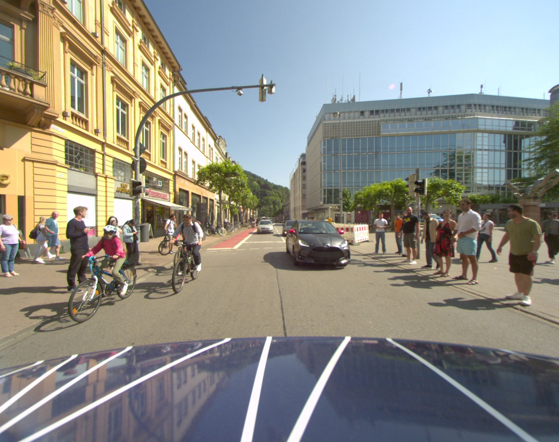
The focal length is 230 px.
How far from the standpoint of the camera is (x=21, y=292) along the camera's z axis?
509 centimetres

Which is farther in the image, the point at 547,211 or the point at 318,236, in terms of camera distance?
the point at 547,211

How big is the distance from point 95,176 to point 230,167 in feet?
39.8

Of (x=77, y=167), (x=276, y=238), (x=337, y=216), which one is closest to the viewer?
(x=77, y=167)

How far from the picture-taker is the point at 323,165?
59.4 metres

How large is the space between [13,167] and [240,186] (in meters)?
17.1

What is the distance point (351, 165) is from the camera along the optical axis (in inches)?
2337

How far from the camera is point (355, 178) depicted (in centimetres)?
5926

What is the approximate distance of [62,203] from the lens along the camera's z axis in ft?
32.1

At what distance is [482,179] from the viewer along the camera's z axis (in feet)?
185

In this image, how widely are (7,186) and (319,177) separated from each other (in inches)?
2364

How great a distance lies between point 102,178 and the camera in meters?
12.1

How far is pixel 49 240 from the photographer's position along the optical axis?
24.9ft

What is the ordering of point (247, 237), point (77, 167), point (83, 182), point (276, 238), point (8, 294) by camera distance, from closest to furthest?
point (8, 294)
point (83, 182)
point (77, 167)
point (276, 238)
point (247, 237)

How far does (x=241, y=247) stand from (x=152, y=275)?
669 centimetres

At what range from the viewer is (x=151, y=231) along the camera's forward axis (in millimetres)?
15777

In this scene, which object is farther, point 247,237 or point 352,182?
point 352,182

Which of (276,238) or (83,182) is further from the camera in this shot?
(276,238)

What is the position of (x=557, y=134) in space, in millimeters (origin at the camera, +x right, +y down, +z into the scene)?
(43786, -13624, 38767)

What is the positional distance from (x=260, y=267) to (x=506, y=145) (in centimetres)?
7629

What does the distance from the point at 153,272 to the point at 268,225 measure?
56.2 feet

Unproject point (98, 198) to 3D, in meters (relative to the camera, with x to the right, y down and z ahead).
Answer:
(-9.62, -1.17, 11.96)

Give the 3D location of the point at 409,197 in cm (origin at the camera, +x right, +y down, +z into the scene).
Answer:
(480, -86, 883)
